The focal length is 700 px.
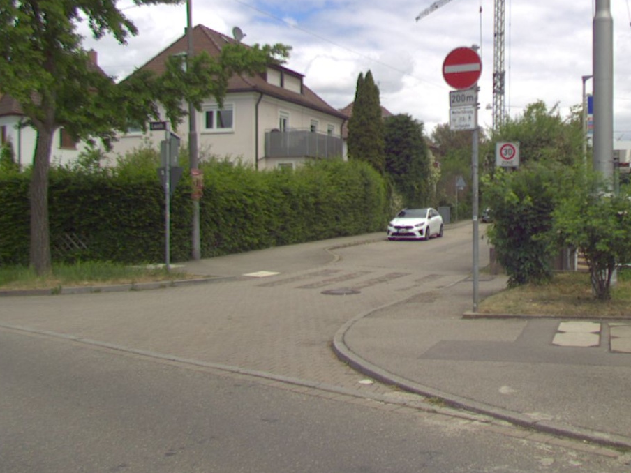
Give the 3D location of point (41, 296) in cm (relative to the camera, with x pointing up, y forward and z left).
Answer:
(-112, 1495, 536)

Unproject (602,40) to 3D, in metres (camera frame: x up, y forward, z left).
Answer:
(3.12, 10.69, -4.68)

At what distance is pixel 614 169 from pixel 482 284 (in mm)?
4680

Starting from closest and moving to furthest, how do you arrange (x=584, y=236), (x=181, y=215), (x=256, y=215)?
(x=584, y=236)
(x=181, y=215)
(x=256, y=215)

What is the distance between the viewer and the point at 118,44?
55.4 feet

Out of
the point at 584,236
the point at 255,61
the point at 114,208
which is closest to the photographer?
the point at 584,236

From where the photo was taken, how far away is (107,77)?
1647 centimetres

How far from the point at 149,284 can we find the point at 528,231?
830 cm

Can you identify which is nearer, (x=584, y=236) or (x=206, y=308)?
(x=584, y=236)

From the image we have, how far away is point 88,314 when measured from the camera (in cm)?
1157

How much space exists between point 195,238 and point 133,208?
2176 mm

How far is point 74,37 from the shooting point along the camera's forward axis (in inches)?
593

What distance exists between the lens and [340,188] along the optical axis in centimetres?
3092

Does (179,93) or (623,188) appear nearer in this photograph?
(623,188)

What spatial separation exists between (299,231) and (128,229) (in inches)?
347

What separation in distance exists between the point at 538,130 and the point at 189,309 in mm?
9427

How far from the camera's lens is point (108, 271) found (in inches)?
652

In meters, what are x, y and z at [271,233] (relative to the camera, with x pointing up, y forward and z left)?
(0.14, 25.72, 1.51)

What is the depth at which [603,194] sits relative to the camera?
914cm

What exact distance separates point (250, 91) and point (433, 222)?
11.3 meters

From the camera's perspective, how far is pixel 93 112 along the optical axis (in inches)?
637

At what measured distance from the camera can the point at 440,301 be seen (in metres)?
11.4

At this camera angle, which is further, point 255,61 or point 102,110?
point 255,61
